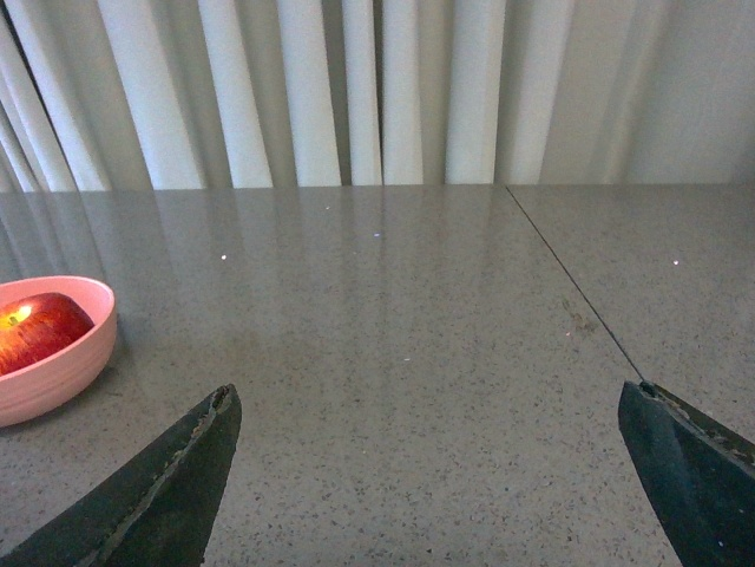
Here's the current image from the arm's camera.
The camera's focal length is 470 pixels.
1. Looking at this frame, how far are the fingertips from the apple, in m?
about 0.309 m
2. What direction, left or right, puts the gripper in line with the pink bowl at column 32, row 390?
left
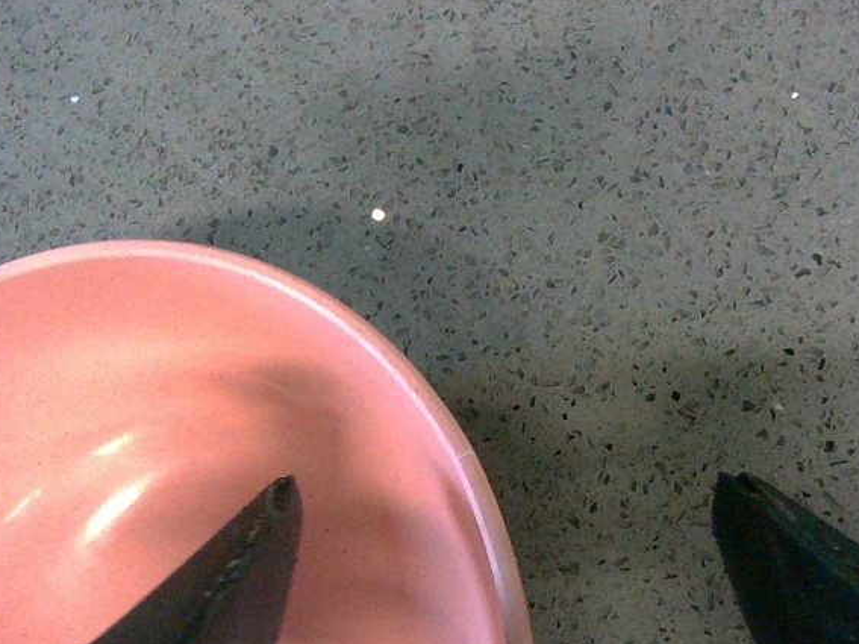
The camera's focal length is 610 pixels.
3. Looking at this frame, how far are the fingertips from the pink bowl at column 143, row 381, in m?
about 0.079 m
